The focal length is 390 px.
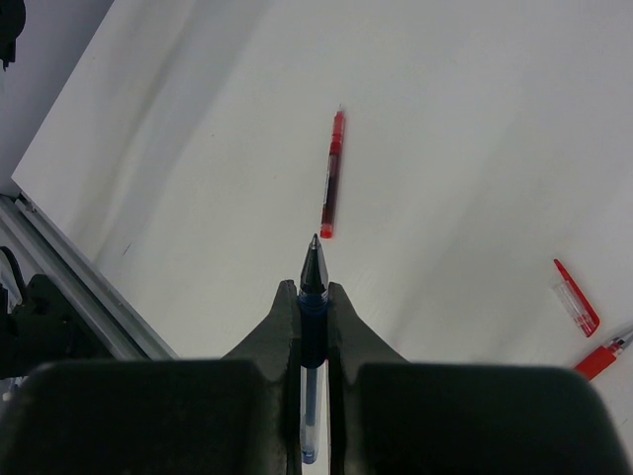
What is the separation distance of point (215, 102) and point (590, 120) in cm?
34.4

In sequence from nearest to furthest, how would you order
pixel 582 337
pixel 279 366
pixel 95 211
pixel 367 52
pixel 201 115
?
pixel 279 366 → pixel 582 337 → pixel 367 52 → pixel 201 115 → pixel 95 211

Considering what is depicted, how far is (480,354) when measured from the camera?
0.869ft

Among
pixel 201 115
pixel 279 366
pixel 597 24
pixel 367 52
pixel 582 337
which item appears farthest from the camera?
pixel 201 115

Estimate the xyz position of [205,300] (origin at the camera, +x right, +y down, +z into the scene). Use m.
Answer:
(-0.109, 0.056, 0.368)

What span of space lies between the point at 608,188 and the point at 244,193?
291 millimetres

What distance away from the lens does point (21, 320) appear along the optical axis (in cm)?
38.1

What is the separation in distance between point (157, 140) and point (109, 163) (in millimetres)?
79

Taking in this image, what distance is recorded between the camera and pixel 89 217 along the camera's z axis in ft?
1.52

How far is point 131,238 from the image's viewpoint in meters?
0.43

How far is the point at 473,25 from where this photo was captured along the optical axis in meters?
0.32

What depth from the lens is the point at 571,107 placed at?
27.5 centimetres

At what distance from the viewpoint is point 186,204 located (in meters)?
0.40

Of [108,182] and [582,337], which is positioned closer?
[582,337]

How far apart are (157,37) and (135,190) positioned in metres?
0.20

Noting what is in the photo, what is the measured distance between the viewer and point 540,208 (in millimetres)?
269

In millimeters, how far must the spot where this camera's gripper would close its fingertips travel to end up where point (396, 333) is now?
161

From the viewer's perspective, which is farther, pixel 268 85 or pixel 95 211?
pixel 95 211

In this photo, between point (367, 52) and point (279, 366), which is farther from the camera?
point (367, 52)

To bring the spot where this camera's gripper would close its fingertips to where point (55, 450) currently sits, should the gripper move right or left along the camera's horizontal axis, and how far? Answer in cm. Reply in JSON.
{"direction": "left", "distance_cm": 1.9}

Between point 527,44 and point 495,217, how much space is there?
0.461 feet

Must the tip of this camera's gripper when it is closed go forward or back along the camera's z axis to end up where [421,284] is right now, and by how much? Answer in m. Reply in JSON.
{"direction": "forward", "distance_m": 0.141}

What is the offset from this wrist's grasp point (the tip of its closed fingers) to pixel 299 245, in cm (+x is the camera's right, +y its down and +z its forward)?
(-1.7, -1.6, 19.0)

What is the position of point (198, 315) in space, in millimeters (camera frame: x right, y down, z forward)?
(-116, 70, 367)

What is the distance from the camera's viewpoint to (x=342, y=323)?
102 millimetres

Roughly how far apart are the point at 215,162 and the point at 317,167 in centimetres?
11.9

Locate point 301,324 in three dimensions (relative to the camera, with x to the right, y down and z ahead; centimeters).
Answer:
(-0.6, 2.4, 11.3)
